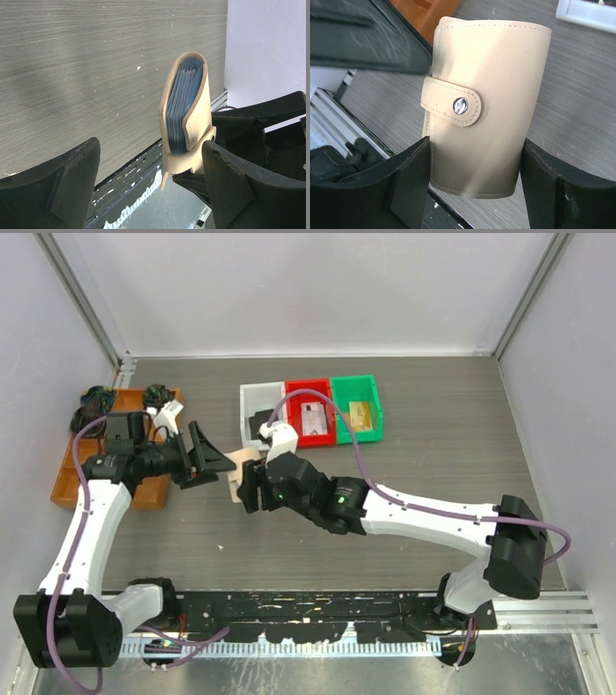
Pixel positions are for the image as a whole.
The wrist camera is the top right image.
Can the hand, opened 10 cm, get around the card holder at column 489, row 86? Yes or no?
yes
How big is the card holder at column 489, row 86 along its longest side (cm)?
10.4 cm
